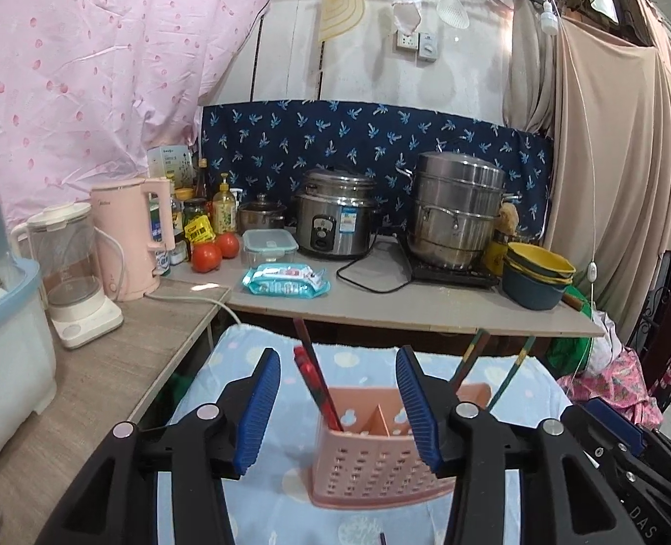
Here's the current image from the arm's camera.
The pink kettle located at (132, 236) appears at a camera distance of 20in.
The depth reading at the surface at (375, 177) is 43in.
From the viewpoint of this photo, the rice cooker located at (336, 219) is 34in away.
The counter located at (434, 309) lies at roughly 28in from the camera.
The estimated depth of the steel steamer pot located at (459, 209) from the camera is 30in.
